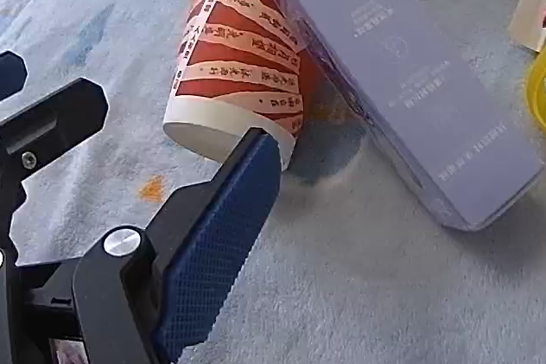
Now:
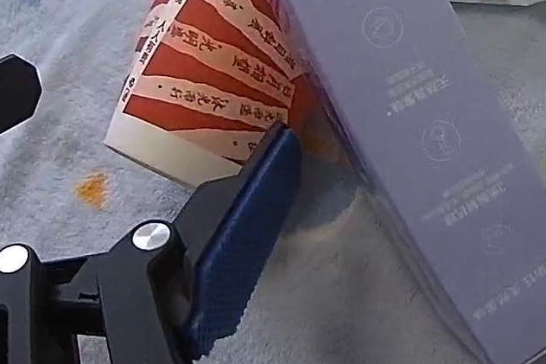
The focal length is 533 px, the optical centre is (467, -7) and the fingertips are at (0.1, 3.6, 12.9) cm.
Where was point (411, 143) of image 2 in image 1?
[375, 52]
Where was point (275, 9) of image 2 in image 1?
out of view
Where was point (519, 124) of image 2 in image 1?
[479, 68]
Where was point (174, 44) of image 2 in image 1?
[208, 39]
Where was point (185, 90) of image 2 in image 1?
[220, 67]
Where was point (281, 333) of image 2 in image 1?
[316, 260]
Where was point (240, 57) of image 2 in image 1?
[256, 39]
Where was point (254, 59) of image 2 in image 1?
[267, 39]
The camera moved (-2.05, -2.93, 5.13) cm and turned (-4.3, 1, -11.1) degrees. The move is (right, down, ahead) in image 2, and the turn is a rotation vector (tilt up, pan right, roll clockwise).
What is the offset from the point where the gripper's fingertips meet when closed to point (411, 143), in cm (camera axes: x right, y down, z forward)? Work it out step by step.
Same point in image 1: (375, 52)
Lens distortion: small
Corrected for the turn = (375, 52) rotated by (4.3, -1, 11.1) degrees = (360, -8)
Shift in y = -8 - 143 = -151 px
Pixels from centre = -8 - (-7) = -1 px
Depth = (focal length * move down - pixels from centre * move ahead) / shift = (533 * (-2.93) - (-1) * 5.13) / (-151) = (-1561.69 - (-5.13)) / (-151) = -1556.56 / (-151) = 10.3 cm
Right of the camera = (x - centre x) * depth / focal length = (411 - 467) * 10.3 / 533 = -1.1 cm
Down from the camera = (y - centre y) * depth / focal length = (143 - (-7)) * 10.3 / 533 = 2.9 cm
Offset = (right, down, depth) - fingertips = (-1.1, 2.9, 10.3) - (0.1, 3.6, 12.9) = (-1.2, -0.7, -2.6) cm
Between the fingers? maybe
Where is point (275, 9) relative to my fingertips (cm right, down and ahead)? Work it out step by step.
Same point in image 1: out of view, so can't triangulate
Estimated depth ~ 12.7 cm
Right of the camera ~ -4.8 cm
Down from the camera ~ 0.4 cm
Offset = (right, down, depth) - fingertips = (-4.8, 0.4, 12.7) - (0.1, 3.6, 12.9) = (-4.9, -3.2, -0.2) cm
Between the fingers? no
